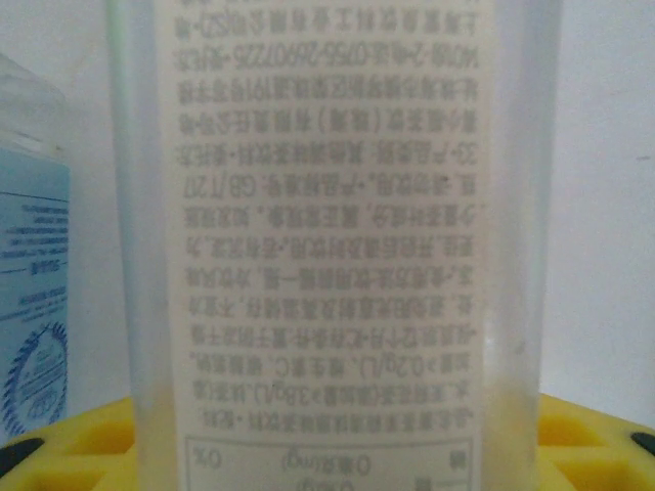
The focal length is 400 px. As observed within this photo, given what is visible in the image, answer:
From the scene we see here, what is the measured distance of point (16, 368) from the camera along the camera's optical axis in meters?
0.087

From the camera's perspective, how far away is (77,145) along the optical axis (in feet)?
0.378

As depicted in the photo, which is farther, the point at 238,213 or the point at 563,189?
the point at 563,189

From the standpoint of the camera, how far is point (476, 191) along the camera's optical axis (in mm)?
42

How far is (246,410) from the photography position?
0.140 ft

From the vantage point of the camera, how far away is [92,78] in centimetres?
11.5

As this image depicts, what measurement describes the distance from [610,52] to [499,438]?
13.8 cm

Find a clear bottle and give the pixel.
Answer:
(338, 256)

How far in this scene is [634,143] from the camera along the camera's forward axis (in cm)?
13.1

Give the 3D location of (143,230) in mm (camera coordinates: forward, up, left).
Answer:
(43, 2, 20)

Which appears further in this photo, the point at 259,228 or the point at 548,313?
the point at 548,313

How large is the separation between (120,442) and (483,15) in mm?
80

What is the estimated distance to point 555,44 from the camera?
12.4 centimetres

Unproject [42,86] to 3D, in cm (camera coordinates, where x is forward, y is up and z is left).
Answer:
(11.4, 4.5, 8.2)

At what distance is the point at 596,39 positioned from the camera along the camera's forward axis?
5.07 inches

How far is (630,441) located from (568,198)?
8.8 centimetres

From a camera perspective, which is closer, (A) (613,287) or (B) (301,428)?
(B) (301,428)

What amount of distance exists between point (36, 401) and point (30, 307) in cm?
2.3
